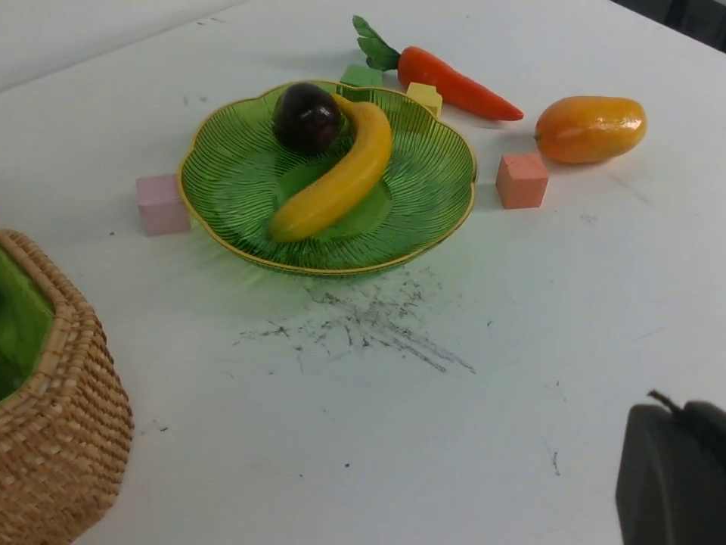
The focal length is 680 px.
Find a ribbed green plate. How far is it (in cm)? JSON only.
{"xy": [241, 172], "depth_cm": 60.9}
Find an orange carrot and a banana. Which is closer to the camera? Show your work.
Orange carrot: pixel (420, 66), depth ≈ 69.7 cm
Banana: pixel (332, 195), depth ≈ 54.2 cm
Compare the depths: 54.2 < 69.7
Closer to the camera: banana
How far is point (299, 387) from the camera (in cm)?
48.1
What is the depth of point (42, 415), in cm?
32.5
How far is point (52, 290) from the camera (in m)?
0.36
